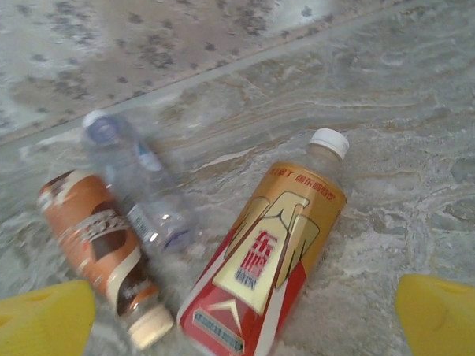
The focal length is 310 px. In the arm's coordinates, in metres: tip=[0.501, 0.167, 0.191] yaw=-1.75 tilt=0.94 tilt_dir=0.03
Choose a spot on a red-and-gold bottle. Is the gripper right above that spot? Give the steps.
Red-and-gold bottle: at (260, 263)
Going straight down, the gripper lands at: (303, 315)
Gap right in the picture ≈ -0.018 m
Gap up in the picture ≈ 0.028 m
Picture right, in the arm's axes = (cos(yaw), sin(yaw)) = (cos(-1.75), sin(-1.75)) = (-0.178, -0.984)
Picture up, in the arm's axes = (-sin(yaw), cos(yaw)) = (0.984, -0.178)
Move = gap right * picture right + gap up * picture up = -0.018 * (-0.178, -0.984) + 0.028 * (0.984, -0.178) = (0.031, 0.013) m
Goal = tip + move = (0.501, 0.167) + (0.031, 0.013) = (0.532, 0.180) m
Distance to move = sqrt(0.031^2 + 0.013^2) = 0.034 m
Lined up (within 0.02 m)? 0.034 >= 0.02, so no
